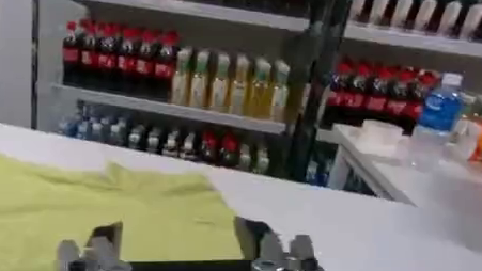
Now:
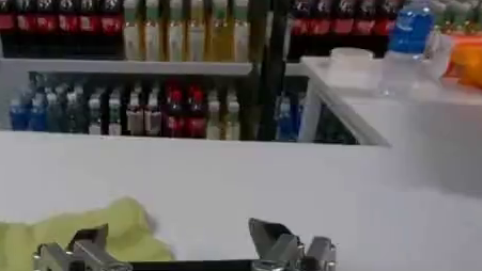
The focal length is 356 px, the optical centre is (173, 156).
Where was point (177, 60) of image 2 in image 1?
[217, 111]
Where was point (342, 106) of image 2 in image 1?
[370, 169]
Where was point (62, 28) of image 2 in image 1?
[119, 67]
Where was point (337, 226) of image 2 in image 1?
[363, 256]
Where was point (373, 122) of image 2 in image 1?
[399, 185]
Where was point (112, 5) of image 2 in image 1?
[167, 54]
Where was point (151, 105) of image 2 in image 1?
[186, 147]
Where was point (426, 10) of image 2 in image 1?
[455, 95]
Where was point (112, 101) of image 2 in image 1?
[151, 139]
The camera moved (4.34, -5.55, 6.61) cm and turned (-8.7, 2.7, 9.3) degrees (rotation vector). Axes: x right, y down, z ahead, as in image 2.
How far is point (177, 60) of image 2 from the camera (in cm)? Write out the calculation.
In image 1: (217, 111)
Lens distortion: small
Without the rotation = (217, 111) rotated by (8.7, -2.7, -9.3) degrees = (189, 50)
Parallax in x = 189 − 177 = 12 px
Pixels from centre = 189 − 173 = 16 px
Depth = (focal length × move right − pixels from centre × move ahead) / parallax = (356 × 4.34 − 16 × 6.61) / 12 = (1545.04 − 105.76) / 12 = 1439.28 / 12 = 119.9 cm
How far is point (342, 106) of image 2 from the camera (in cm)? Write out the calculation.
In image 1: (370, 169)
Lens distortion: small
Without the rotation = (370, 169) rotated by (8.7, -2.7, -9.3) degrees = (346, 85)
Parallax in y = 85 − 106 = -21 px
Pixels from centre = 85 − 156 = -71 px
Depth = (focal length × move down − pixels from centre × move ahead) / parallax = (356 × (-5.55) − (-71) × 6.61) / (-21) = (-1975.8 − (-469.31)) / (-21) = -1506.49 / (-21) = 71.7 cm
